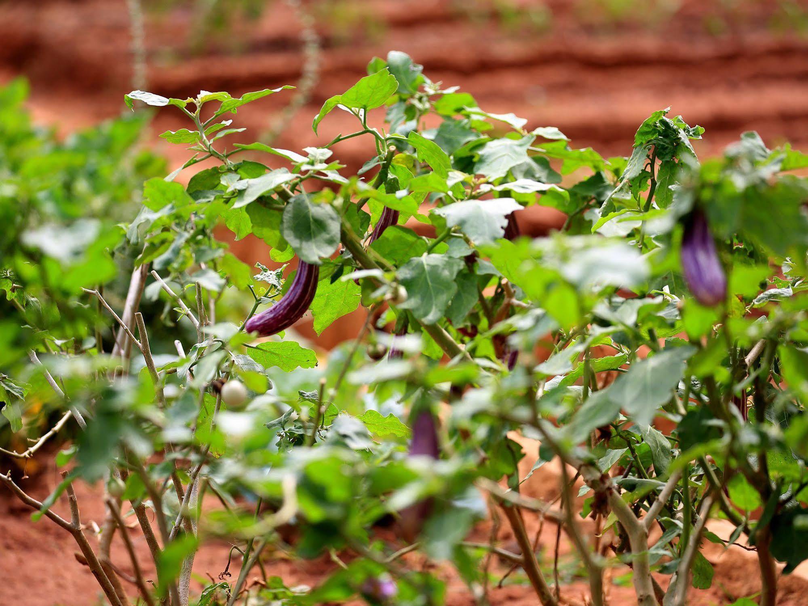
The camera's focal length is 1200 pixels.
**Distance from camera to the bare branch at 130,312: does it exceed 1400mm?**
Yep.

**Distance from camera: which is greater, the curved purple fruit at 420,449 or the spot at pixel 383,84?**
The spot at pixel 383,84.

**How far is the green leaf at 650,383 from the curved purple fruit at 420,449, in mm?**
253mm.

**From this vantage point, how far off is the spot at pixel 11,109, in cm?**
122.9cm.

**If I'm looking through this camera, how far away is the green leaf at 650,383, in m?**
1.267m.

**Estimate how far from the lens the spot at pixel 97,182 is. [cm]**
123.4cm.

